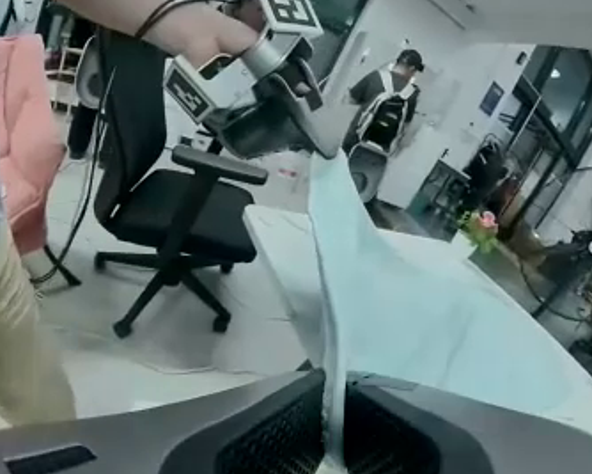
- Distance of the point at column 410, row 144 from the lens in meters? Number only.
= 2.74
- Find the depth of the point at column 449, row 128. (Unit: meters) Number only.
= 3.02
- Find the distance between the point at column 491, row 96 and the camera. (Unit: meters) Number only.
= 2.85
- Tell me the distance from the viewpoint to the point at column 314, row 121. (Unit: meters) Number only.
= 0.26
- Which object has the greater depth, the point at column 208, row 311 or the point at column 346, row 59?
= point at column 346, row 59
